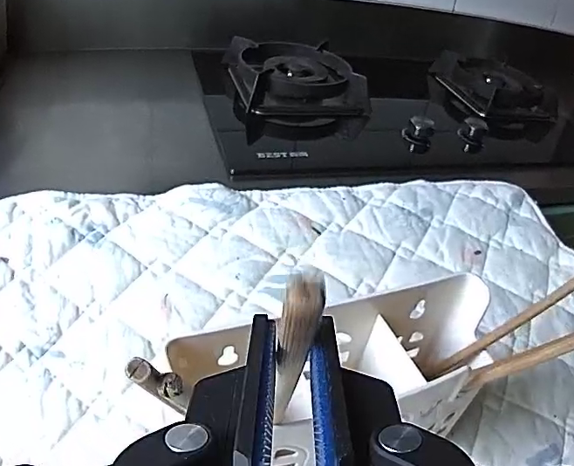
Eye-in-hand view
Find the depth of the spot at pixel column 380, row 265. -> 539 millimetres.
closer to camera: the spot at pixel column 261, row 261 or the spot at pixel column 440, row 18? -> The spot at pixel column 261, row 261.
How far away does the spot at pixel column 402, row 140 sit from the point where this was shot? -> 833 millimetres.
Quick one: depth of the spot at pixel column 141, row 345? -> 419 millimetres.
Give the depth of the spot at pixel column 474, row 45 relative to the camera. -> 1171 millimetres.
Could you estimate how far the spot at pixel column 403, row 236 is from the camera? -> 582 millimetres.
